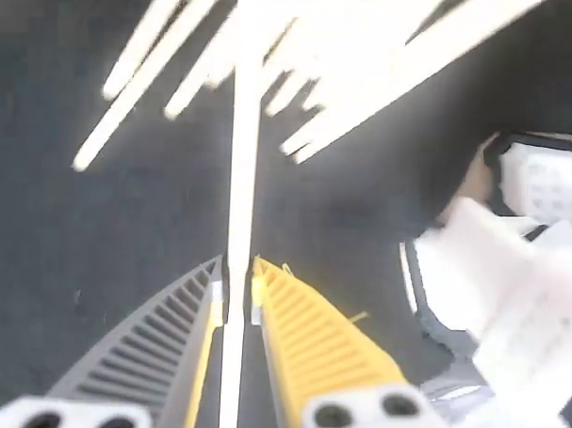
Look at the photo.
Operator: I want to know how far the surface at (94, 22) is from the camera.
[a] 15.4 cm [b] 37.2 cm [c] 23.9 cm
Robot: [a] 15.4 cm
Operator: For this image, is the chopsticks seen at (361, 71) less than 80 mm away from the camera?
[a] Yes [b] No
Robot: [b] No
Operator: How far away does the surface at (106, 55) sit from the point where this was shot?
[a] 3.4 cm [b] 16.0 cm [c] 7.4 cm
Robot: [b] 16.0 cm
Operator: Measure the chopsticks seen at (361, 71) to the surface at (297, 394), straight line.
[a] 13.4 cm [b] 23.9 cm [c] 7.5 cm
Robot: [a] 13.4 cm
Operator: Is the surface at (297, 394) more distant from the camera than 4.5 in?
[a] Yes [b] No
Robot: [b] No
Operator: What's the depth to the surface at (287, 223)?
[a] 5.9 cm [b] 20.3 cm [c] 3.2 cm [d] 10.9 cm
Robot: [b] 20.3 cm
